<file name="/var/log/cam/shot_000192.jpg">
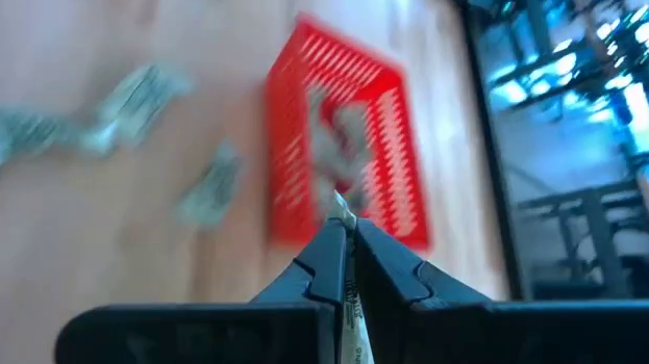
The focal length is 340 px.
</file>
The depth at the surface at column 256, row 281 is 20.4 centimetres.
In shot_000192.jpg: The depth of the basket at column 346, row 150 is 27.1 centimetres.
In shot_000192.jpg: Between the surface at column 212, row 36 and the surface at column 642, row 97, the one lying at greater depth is the surface at column 642, row 97.
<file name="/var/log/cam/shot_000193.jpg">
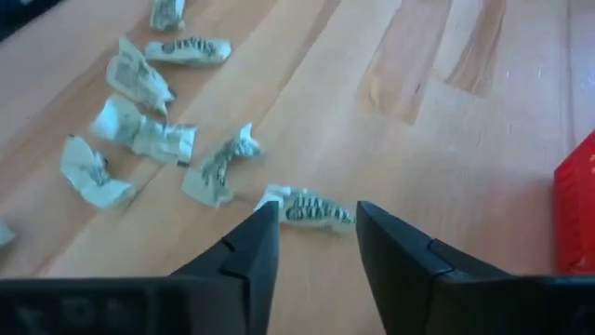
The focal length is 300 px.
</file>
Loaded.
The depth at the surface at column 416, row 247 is 7.3 centimetres.
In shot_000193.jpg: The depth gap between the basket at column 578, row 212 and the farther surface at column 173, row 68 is 5.3 centimetres.
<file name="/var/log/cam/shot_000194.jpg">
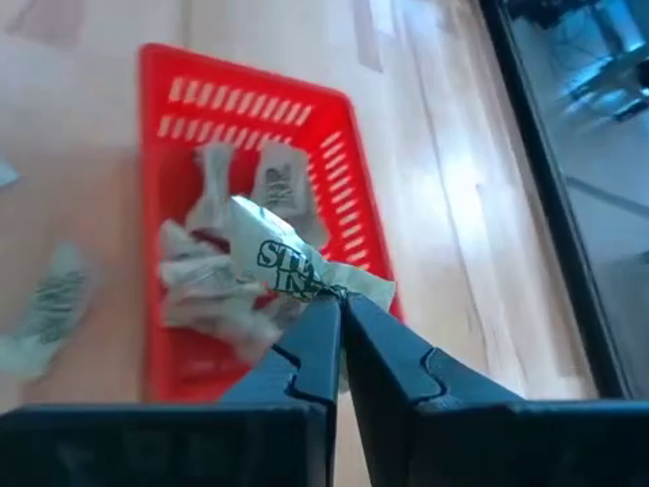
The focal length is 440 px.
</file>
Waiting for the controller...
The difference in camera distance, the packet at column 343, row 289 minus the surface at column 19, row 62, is -9.7 centimetres.
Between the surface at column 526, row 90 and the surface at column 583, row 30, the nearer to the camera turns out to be the surface at column 526, row 90.
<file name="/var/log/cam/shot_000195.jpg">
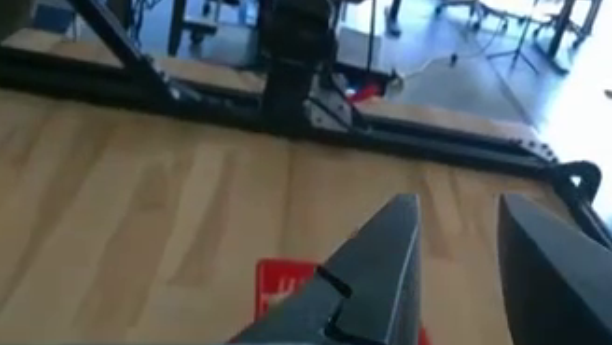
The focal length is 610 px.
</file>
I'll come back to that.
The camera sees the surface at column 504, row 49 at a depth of 431.1 centimetres.
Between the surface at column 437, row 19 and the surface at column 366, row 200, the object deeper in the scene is the surface at column 437, row 19.
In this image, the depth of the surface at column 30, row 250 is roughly 50.5 centimetres.
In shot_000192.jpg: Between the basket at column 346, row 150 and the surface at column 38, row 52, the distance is 19.4 centimetres.
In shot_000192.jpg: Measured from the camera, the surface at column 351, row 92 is 28.6 centimetres away.
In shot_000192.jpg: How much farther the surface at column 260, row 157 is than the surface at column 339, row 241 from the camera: 14.2 centimetres.
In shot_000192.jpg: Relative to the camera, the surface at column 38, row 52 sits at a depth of 16.0 centimetres.
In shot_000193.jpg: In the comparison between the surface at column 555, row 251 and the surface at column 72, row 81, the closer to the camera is the surface at column 555, row 251.
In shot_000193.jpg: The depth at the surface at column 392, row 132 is 18.7 centimetres.
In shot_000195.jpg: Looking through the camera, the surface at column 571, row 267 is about 7.5 centimetres away.
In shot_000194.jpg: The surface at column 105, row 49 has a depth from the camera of 23.4 centimetres.
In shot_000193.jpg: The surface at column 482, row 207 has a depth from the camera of 16.6 centimetres.
